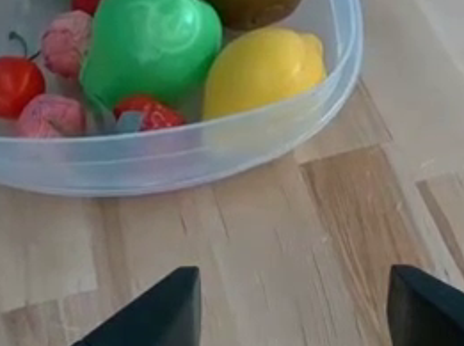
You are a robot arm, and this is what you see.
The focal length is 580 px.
[request] What's the end-to-end length of the yellow lemon seen at (265, 68)? Roughly is fine. Tell me briefly.
[reply] 4 cm end to end.
